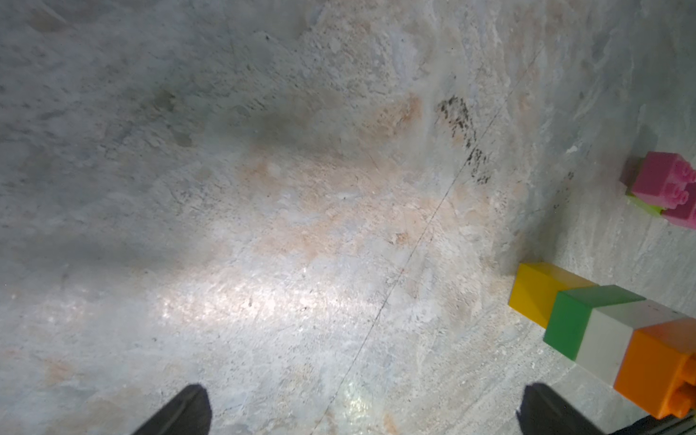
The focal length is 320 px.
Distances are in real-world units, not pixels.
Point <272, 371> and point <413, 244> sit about 9.6cm from each other.
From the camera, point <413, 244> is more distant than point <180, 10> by 6.7cm.
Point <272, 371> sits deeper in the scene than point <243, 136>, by 3.4cm.
